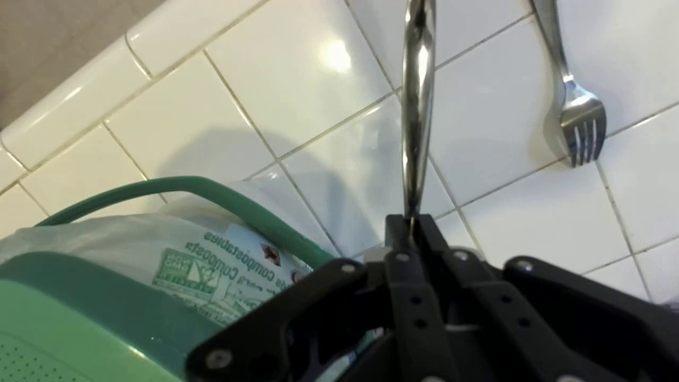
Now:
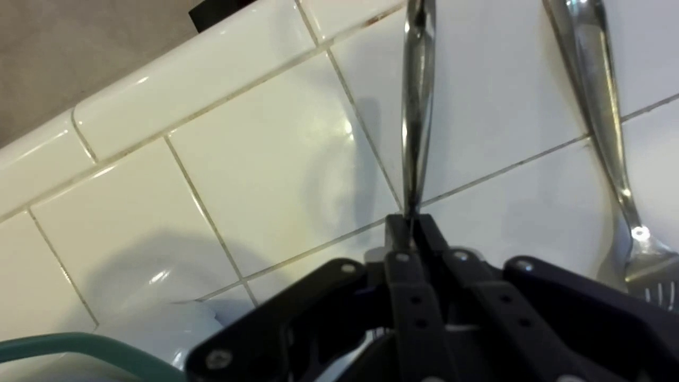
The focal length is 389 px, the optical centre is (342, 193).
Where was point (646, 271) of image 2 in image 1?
[576, 115]
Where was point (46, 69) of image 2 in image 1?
[30, 15]
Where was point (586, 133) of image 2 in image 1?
[531, 12]
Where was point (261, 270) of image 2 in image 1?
[291, 150]
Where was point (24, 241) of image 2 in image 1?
[103, 149]
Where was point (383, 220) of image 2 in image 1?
[380, 100]
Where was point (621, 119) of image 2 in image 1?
out of view
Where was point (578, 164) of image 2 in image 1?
[526, 38]
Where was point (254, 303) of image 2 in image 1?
[288, 177]
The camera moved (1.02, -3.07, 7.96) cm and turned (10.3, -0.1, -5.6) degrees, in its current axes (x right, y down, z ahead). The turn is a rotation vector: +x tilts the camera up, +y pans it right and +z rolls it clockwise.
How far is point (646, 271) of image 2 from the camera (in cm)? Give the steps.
In image 1: (576, 115)
Lens distortion: small
With the camera's turn undone = (576, 115) rotated by (-10.3, 0.1, 5.6) degrees = (577, 209)
Shift in x = 577 - 646 = -69 px
Pixels from centre = 577 - 342 = 235 px
Depth = (focal length * move right - pixels from centre * move ahead) / shift = (389 * 1.02 - 235 * 7.96) / (-69) = (396.78 - 1870.6) / (-69) = -1473.82 / (-69) = 21.4 cm
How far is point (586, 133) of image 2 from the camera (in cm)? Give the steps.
In image 1: (531, 12)
Lens distortion: small
With the camera's turn undone = (531, 12) rotated by (-10.3, 0.1, 5.6) degrees = (533, 109)
Shift in x = 533 - 586 = -53 px
Pixels from centre = 533 - 342 = 191 px
Depth = (focal length * move right - pixels from centre * move ahead) / shift = (389 * 1.02 - 191 * 7.96) / (-53) = (396.78 - 1520.36) / (-53) = -1123.58 / (-53) = 21.2 cm
